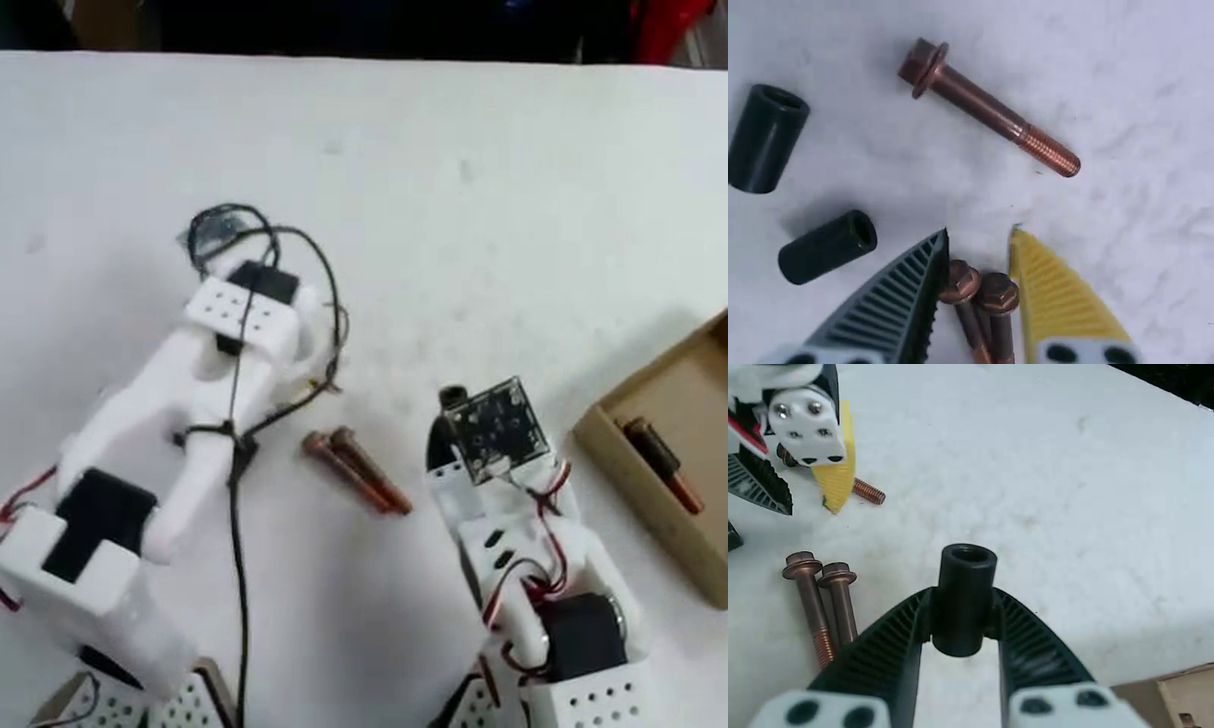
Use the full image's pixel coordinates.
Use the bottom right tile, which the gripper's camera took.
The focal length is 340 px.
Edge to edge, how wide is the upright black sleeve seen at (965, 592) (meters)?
0.021 meters
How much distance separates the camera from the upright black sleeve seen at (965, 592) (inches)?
4.7 inches
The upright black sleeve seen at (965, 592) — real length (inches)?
1.7 inches
